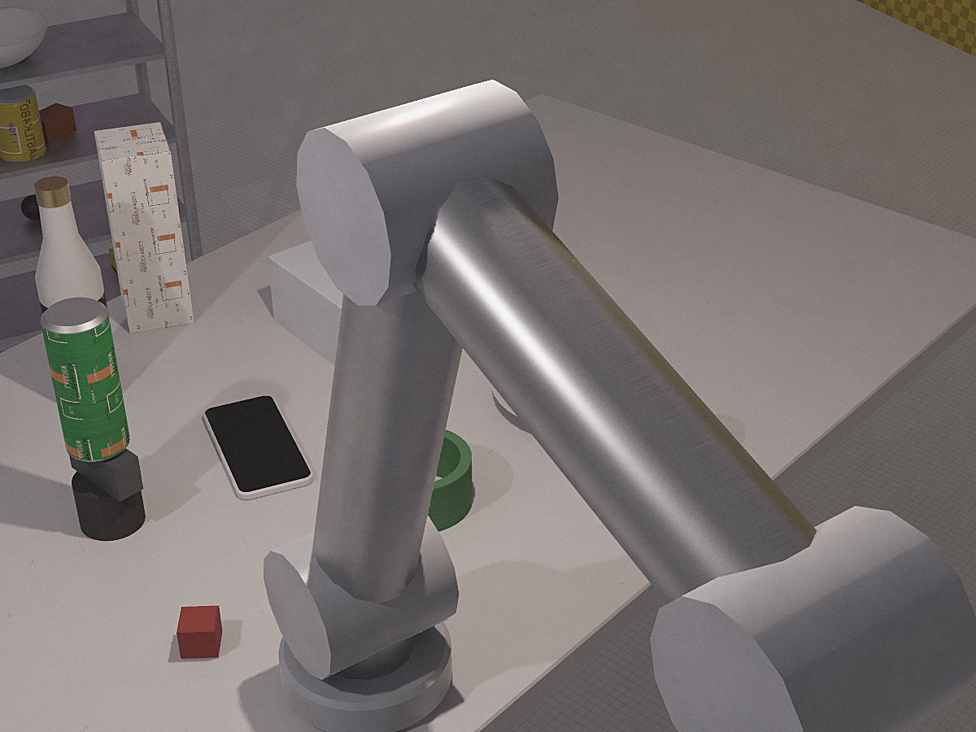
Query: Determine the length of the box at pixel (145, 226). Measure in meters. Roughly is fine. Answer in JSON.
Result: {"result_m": 0.2}
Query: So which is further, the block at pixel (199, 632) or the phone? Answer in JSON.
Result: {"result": "phone"}
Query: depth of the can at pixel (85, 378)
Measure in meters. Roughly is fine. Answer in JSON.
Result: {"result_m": 1.2}
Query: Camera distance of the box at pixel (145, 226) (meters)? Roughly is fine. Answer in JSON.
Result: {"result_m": 1.5}
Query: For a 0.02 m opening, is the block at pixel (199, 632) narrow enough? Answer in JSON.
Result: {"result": false}
